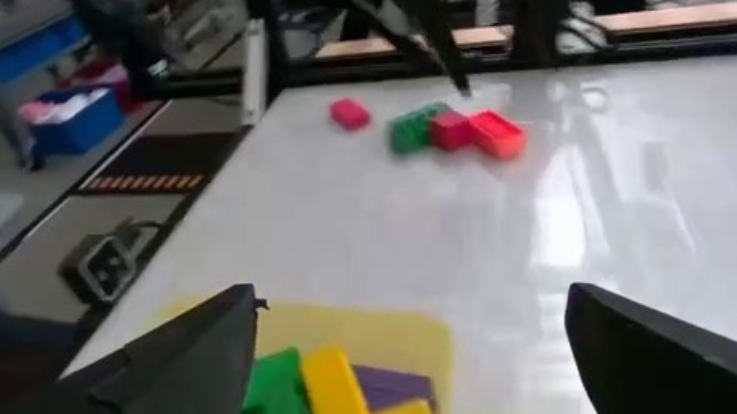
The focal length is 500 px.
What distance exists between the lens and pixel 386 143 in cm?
61.0

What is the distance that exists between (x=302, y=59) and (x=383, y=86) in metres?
0.141

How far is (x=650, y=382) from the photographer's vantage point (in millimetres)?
79

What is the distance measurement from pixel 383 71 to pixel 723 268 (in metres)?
0.514

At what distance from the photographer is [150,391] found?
6.5 cm

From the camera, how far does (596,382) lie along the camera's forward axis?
0.095 meters

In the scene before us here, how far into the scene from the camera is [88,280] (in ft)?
1.331

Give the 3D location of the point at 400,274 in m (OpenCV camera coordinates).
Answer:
(0.027, 0.057, 0.427)

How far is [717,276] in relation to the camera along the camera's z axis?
368mm

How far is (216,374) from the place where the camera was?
0.279 feet

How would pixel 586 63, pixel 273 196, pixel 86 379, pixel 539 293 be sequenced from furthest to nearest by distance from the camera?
pixel 586 63 > pixel 273 196 > pixel 539 293 > pixel 86 379

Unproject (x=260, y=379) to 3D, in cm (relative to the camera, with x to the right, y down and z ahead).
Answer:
(-6.5, 10.4, 29.9)

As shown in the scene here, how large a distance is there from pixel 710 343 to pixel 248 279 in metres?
0.413

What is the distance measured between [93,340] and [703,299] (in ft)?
1.562

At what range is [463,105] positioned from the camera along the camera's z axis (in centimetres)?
65.8

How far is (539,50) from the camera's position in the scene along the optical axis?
0.677 m

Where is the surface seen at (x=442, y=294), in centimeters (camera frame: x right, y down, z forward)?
(5.8, 7.0, 40.0)

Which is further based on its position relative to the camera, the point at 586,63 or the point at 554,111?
the point at 586,63

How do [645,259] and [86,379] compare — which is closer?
[86,379]

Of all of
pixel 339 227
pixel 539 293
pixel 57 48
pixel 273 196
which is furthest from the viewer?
pixel 57 48

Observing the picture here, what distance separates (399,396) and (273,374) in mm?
76

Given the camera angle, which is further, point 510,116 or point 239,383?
point 510,116

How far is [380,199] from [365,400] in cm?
25.8
